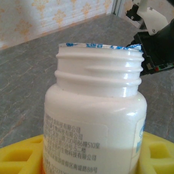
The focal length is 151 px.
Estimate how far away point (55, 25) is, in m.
0.56
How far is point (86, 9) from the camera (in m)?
0.63
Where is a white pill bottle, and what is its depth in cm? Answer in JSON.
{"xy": [97, 117], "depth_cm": 5.2}
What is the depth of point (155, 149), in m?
0.07
